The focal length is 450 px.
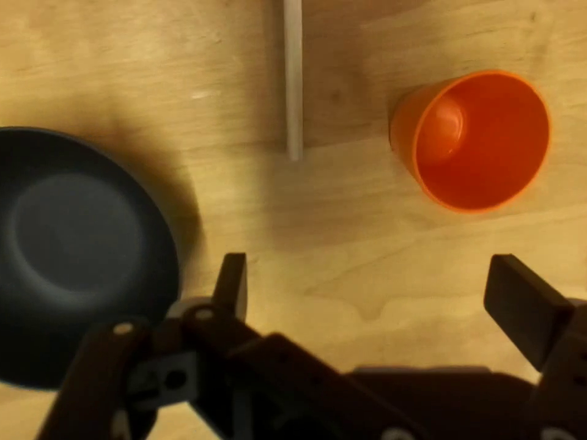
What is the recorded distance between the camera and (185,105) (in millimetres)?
308

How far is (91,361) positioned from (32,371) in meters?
0.25

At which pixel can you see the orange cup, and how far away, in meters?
[483, 143], 0.304 meters

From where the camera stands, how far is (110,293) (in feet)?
1.12

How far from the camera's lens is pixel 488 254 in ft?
1.18

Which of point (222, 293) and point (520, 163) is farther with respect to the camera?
point (520, 163)

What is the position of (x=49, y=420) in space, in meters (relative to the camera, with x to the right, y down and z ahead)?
(-0.044, 0.036, 0.080)

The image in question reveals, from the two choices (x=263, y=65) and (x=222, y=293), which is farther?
(x=263, y=65)

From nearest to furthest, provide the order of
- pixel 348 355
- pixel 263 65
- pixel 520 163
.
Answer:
pixel 520 163 < pixel 263 65 < pixel 348 355

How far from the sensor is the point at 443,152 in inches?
12.91

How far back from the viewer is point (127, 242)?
33.2 centimetres

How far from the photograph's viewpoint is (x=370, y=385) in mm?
90

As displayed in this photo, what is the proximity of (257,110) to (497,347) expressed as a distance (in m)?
0.28

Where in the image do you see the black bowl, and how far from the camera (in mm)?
(71, 232), 326 mm

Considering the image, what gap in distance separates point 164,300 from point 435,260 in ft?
0.69

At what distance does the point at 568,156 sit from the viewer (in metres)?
0.34

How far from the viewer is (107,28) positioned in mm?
290

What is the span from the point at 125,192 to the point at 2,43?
12.1cm

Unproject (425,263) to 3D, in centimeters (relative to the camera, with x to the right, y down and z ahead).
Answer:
(10.5, 3.5, 35.8)
